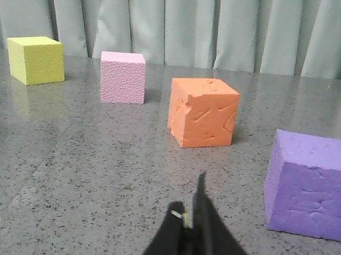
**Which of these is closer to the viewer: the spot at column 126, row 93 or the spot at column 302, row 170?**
the spot at column 302, row 170

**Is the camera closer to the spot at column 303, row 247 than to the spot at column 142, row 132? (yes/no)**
yes

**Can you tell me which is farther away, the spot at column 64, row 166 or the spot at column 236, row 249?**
the spot at column 64, row 166

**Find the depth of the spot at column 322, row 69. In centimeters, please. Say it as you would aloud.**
seventy-five centimetres

